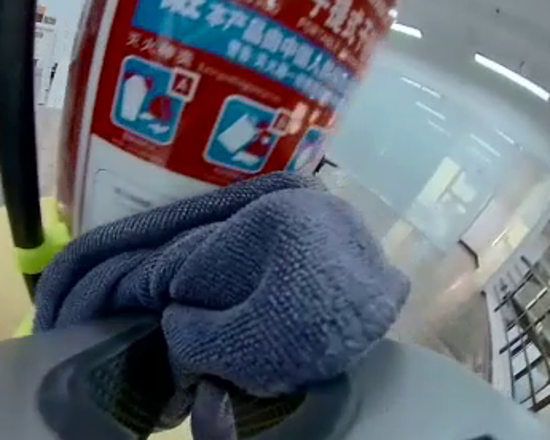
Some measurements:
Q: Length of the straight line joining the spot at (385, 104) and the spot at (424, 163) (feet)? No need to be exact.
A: The segment joining the spot at (385, 104) and the spot at (424, 163) has a length of 5 feet.
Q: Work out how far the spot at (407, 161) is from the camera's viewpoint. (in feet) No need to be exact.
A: The spot at (407, 161) sits 15 feet from the camera.
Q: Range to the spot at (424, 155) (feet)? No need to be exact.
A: Relative to the camera, the spot at (424, 155) sits at a depth of 15 feet.
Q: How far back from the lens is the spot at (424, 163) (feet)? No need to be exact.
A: The camera sees the spot at (424, 163) at a depth of 15 feet.
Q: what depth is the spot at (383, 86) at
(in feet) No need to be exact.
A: In camera coordinates, the spot at (383, 86) has a depth of 16 feet.
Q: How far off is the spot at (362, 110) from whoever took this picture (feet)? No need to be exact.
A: The distance between the lens and the spot at (362, 110) is 17 feet.
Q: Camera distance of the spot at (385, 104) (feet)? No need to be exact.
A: The camera sees the spot at (385, 104) at a depth of 16 feet.
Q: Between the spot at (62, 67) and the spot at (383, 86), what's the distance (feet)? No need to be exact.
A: The direct distance between the spot at (62, 67) and the spot at (383, 86) works out to 19 feet.
